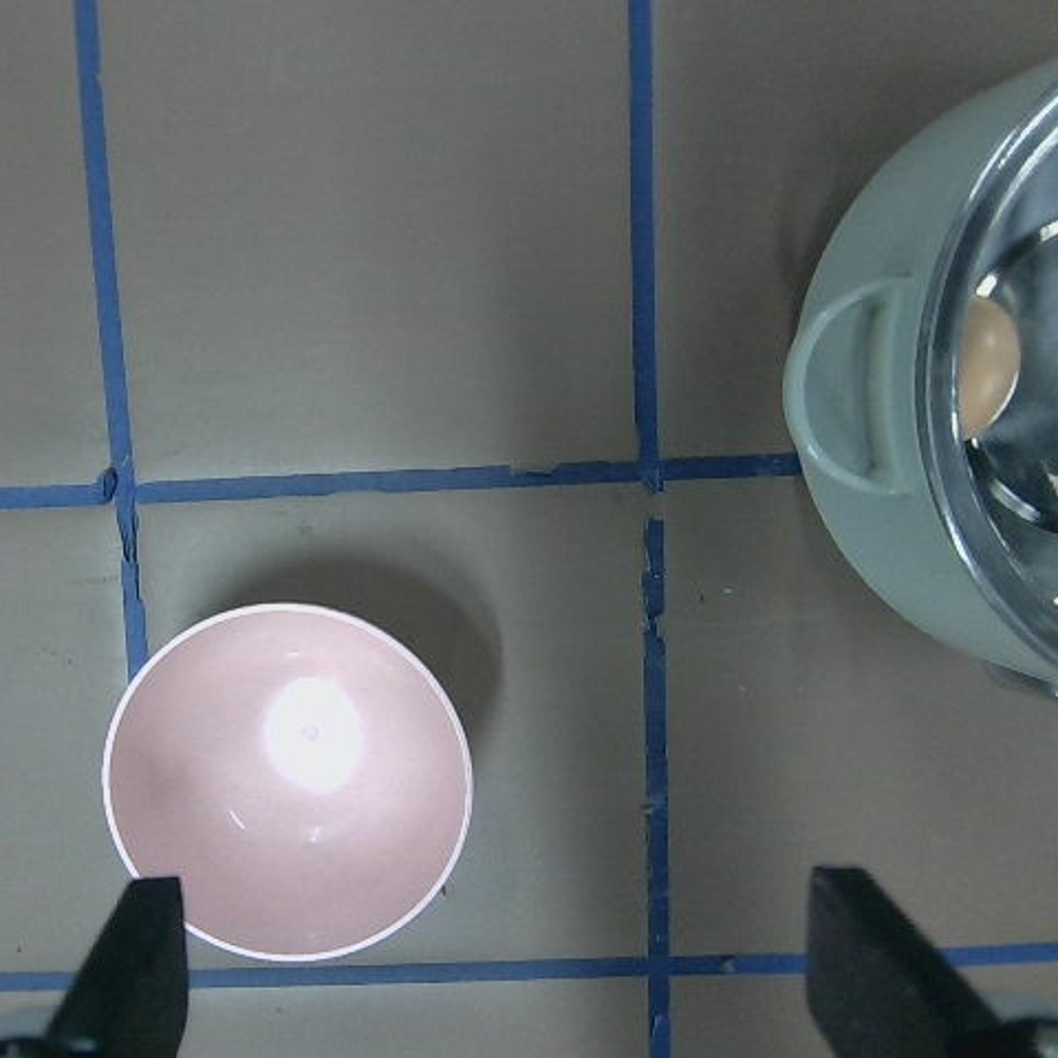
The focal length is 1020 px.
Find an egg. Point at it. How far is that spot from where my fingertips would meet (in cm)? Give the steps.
Where the fingertips would meet: pixel (488, 899), depth ≈ 16.0 cm
Egg: pixel (988, 364), depth ≈ 37.6 cm
Ahead = object depth - fingertip depth = 37.6 - 16.0 = 21.6 cm
Right of the fingertips ≈ 20.1 cm
Down from the fingertips ≈ -11.9 cm
Distance = √(ahead² + right² + down²) = √(21.6² + 20.1² + (-11.9)²) = 31.8 cm
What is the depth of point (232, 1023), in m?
0.498
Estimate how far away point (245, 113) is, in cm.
44.7
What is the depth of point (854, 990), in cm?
13.0
